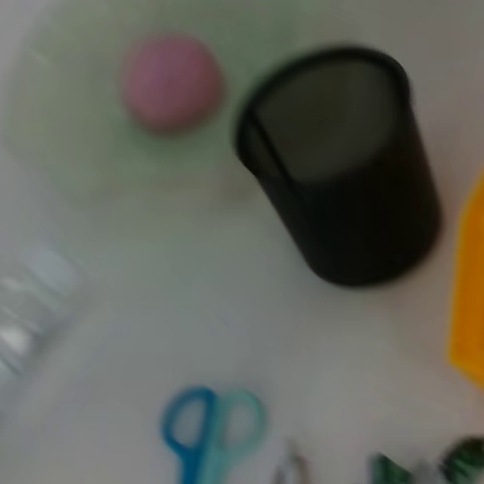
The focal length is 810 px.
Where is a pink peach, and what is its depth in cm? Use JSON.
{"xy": [173, 82], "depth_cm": 49.3}
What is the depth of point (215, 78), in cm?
50.4
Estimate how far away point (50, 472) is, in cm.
40.3
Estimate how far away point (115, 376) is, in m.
0.423
